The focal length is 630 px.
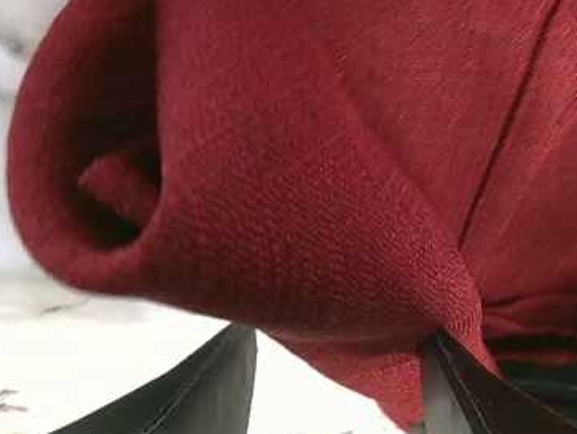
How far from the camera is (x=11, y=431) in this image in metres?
0.17

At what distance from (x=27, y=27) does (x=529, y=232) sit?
4.87 inches

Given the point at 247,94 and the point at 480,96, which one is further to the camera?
the point at 480,96

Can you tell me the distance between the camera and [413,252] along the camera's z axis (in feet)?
0.37

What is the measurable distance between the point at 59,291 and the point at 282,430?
0.340 feet

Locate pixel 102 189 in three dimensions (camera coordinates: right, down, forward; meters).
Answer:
(-0.030, -0.004, 0.106)

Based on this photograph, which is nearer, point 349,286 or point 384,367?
point 349,286

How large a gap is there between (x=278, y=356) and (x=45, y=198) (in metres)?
0.09

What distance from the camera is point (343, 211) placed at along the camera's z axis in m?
0.10

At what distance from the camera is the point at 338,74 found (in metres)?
0.11

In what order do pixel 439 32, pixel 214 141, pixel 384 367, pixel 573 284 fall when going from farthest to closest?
1. pixel 573 284
2. pixel 384 367
3. pixel 439 32
4. pixel 214 141

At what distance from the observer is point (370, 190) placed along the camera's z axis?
0.351 feet

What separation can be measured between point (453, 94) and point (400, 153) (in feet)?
0.05

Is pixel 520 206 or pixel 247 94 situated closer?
pixel 247 94

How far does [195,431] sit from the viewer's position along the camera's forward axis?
9.8 centimetres

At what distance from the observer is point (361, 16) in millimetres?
109

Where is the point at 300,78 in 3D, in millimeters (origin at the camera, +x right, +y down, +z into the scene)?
(2, -22, 100)

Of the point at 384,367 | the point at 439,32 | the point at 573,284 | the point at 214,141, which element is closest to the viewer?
the point at 214,141

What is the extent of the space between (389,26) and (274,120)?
3.2 centimetres

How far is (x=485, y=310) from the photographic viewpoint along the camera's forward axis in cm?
17.9

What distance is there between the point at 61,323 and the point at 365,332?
7.2 centimetres

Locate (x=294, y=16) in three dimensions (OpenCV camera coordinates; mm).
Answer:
(1, -32, 103)

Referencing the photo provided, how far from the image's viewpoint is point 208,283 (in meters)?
0.10
